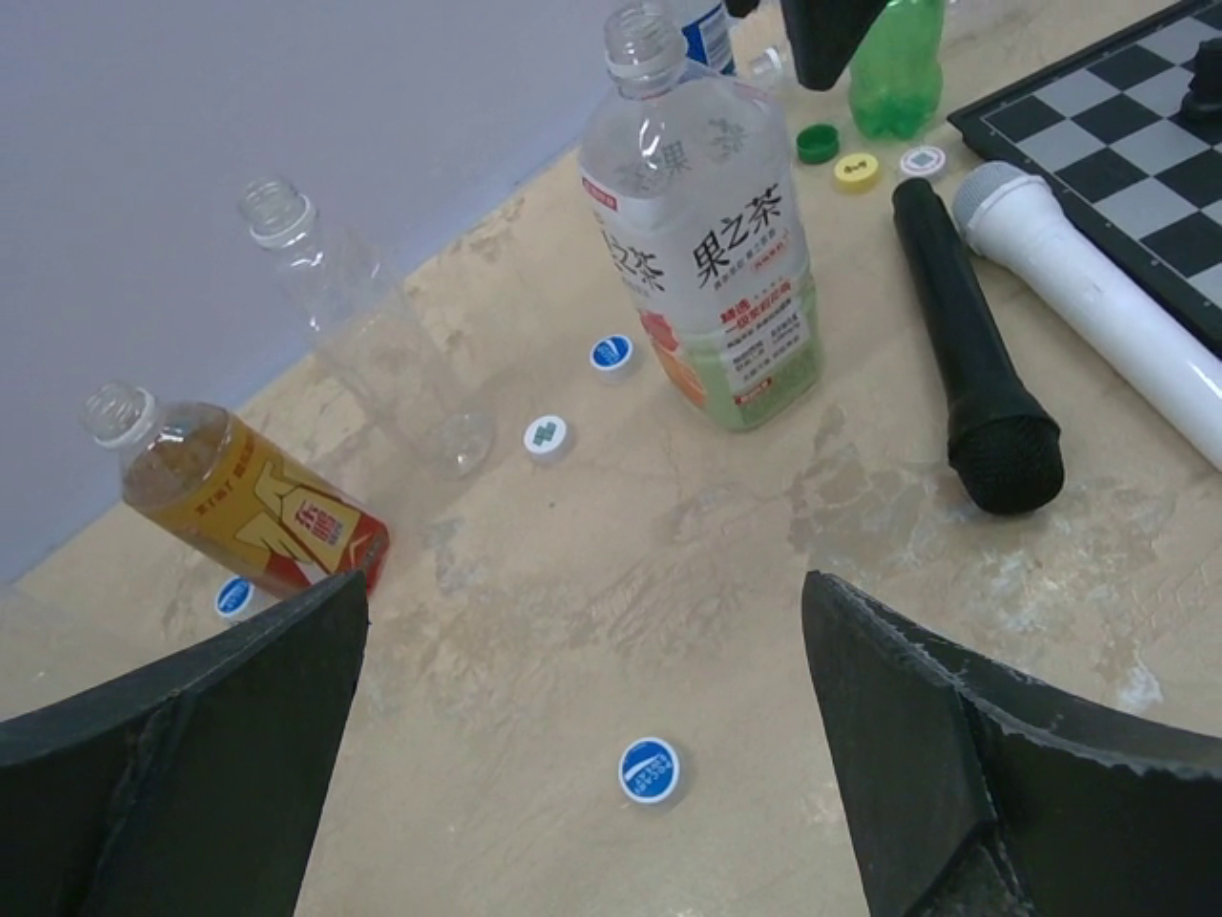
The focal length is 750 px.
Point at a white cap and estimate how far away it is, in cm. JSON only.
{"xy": [548, 438], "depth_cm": 46.5}
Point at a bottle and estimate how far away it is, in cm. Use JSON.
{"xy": [684, 148], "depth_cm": 30.0}
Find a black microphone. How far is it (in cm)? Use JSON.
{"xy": [1003, 444], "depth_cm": 33.4}
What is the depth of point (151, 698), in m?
0.085
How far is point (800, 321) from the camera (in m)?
0.387
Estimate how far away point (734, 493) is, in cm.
41.5
